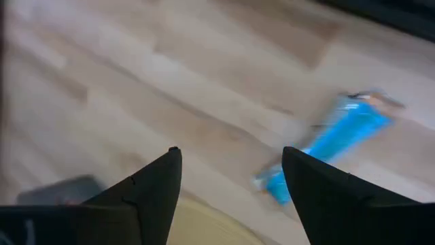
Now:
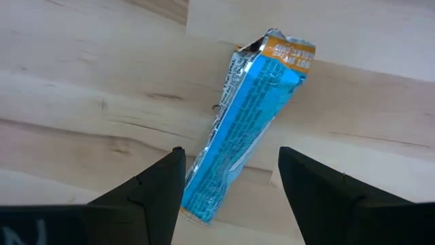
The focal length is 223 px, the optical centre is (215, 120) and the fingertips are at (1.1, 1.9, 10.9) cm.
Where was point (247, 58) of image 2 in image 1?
[352, 98]
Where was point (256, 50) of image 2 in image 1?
[359, 97]
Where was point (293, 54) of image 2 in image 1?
[387, 105]
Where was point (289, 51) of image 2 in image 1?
[385, 103]
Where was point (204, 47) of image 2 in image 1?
[319, 85]
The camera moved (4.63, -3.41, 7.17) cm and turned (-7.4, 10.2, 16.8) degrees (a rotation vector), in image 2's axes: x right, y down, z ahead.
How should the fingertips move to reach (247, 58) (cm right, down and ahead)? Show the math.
In image 1: (352, 98)
Lens distortion: small
Without the rotation = (352, 98) rotated by (7.4, -10.2, -16.8) degrees = (291, 40)
Disparity in x = 291 - 247 = 44 px
Pixels from centre = 291 - 215 = 76 px
Depth = (focal length · move right - pixels from centre · move ahead) / disparity = (223 · 4.63 - 76 · 7.17) / 44 = (1032.49 - 544.92) / 44 = 487.57 / 44 = 11.1 cm
Right of the camera = (x - centre x) · depth / focal length = (247 - 215) · 11.1 / 223 = 1.6 cm
Down from the camera = (y - centre y) · depth / focal length = (58 - 120) · 11.1 / 223 = -3.1 cm
From the fingertips = (right, down, depth) - fingertips = (1.6, -3.1, 11.1) - (1.1, 1.9, 10.9) = (0.5, -5.0, 0.2) cm
Between the fingers? no
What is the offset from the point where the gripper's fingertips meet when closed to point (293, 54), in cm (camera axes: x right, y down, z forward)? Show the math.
In image 1: (387, 105)
Lens distortion: small
Without the rotation = (387, 105) rotated by (7.4, -10.2, -16.8) degrees = (321, 39)
Disparity in x = 321 - 293 = 28 px
Pixels from centre = 321 - 215 = 106 px
Depth = (focal length · move right - pixels from centre · move ahead) / disparity = (223 · 4.63 - 106 · 7.17) / 28 = (1032.49 - 760.02) / 28 = 272.47 / 28 = 9.7 cm
Right of the camera = (x - centre x) · depth / focal length = (293 - 215) · 9.7 / 223 = 3.4 cm
Down from the camera = (y - centre y) · depth / focal length = (54 - 120) · 9.7 / 223 = -2.9 cm
From the fingertips = (right, down, depth) - fingertips = (3.4, -2.9, 9.7) - (1.1, 1.9, 10.9) = (2.3, -4.8, -1.2) cm
Between the fingers? no
